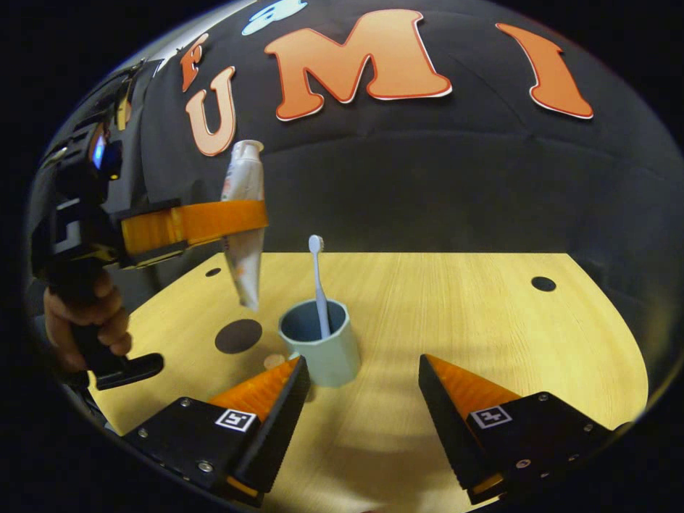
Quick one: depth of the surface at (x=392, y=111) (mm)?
377 millimetres
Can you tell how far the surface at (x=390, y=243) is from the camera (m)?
0.56 metres
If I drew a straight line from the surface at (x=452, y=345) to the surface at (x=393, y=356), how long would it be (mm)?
84 millimetres
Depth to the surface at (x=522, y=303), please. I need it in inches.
12 inches
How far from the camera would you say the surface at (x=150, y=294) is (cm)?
61 centimetres
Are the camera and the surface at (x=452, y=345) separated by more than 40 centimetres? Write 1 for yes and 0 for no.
0
